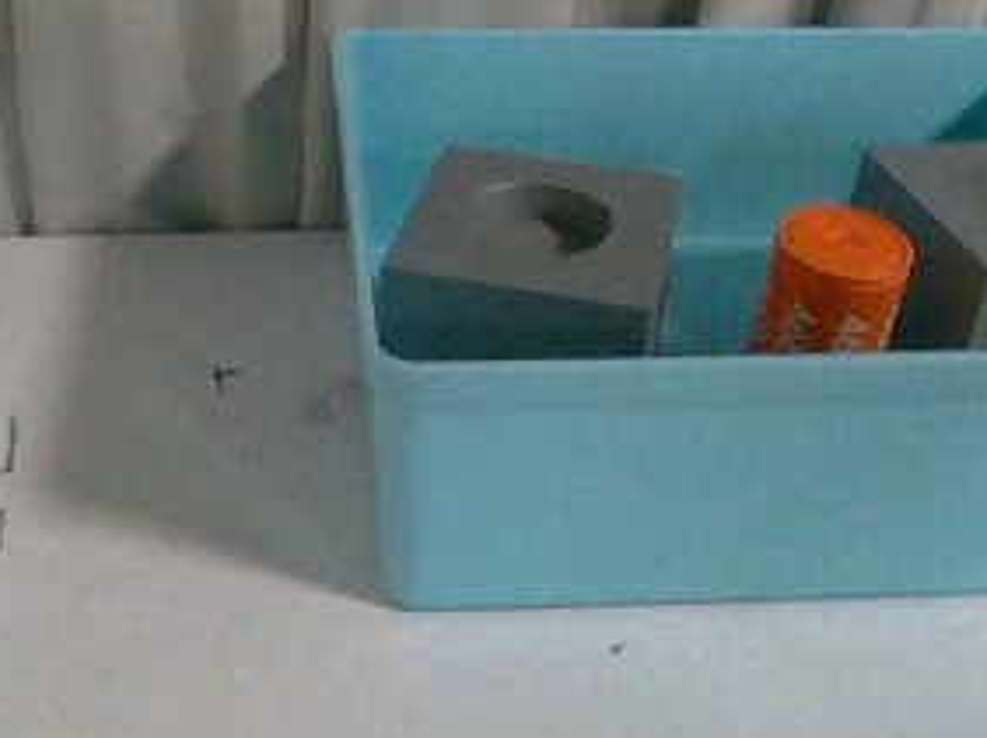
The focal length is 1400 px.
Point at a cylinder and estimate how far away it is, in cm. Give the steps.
Pixel: (834, 278)
Endpoints: (771, 272), (905, 300)
Apparent size = √((905 − 771)² + (300 − 272)²) = 137 px
True size ≈ 4.2 cm
Depth = focal length × true size ÷ apparent size = 1400 × 4.2 ÷ 137 = 42.9 cm
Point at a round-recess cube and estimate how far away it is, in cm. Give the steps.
Pixel: (530, 260)
Endpoints: (392, 248), (667, 282)
Apparent size = √((667 − 392)² + (282 − 248)²) = 277 px
True size ≈ 9.0 cm
Depth = focal length × true size ÷ apparent size = 1400 × 9.0 ÷ 277 = 45.5 cm
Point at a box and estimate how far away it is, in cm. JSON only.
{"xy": [845, 449], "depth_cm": 40.3}
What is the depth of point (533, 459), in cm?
40.0
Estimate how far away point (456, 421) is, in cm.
39.0
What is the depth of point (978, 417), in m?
0.399
